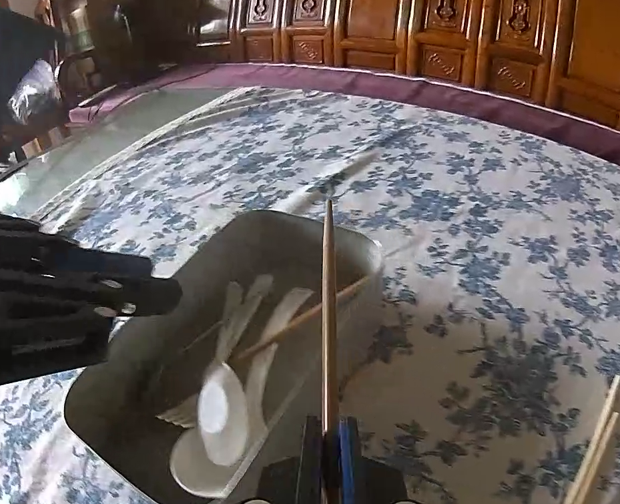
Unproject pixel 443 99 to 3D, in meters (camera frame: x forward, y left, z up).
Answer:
(0.971, -0.331, 0.403)

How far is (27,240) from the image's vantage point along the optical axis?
15.5 centimetres

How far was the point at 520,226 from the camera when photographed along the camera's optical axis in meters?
0.36

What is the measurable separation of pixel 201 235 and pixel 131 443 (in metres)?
0.21

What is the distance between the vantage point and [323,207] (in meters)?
0.40

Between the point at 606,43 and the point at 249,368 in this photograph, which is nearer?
the point at 249,368

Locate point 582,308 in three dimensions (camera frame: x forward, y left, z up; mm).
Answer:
(275, -218, -36)

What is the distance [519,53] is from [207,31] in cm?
123.1

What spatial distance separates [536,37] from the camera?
3.051ft

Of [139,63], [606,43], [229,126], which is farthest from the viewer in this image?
[139,63]

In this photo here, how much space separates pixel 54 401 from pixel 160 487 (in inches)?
4.81

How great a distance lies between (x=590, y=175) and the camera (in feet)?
1.47

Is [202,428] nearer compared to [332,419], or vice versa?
[332,419]

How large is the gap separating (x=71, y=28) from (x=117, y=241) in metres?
1.76

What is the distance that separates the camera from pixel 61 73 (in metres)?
1.32

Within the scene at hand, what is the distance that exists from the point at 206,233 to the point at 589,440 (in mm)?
360

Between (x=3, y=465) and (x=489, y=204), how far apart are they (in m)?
0.49

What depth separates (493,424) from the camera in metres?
0.21

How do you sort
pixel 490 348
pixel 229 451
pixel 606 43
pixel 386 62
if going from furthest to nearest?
1. pixel 386 62
2. pixel 606 43
3. pixel 490 348
4. pixel 229 451

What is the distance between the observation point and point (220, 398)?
210 millimetres

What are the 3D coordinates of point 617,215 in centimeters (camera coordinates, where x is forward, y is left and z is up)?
(37.5, -34.7, 5.9)

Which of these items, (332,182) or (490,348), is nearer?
(490,348)

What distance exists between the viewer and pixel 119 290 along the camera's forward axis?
150 mm
